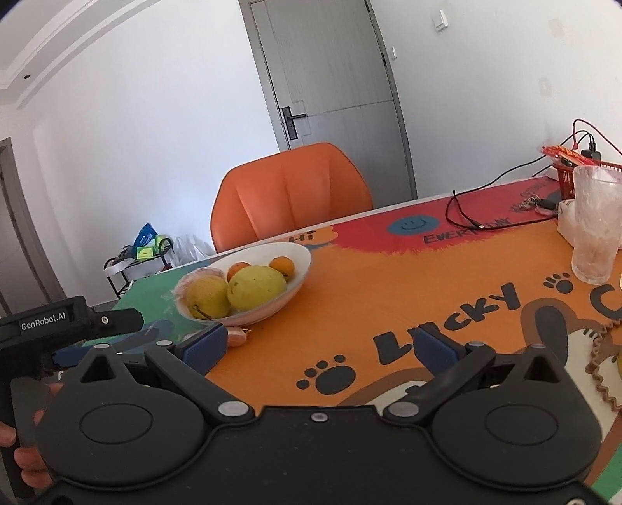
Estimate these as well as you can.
Longest side of the fruit located at (253, 286) — how long? Round it. Say it as you would aloud. Answer: Three inches
will need to grip the fruit located at (253, 286), how wide is it
Round it. Say it as you would aloud. Answer: Two inches
Which of the two, the white ceramic bowl or the fruit located at (253, 286), is further from the camera? Answer: The white ceramic bowl
If you stretched a string from the fruit located at (253, 286) straight to the white ceramic bowl located at (260, 255), how long would it be? Round it. Say it as you would aloud. Answer: Six inches
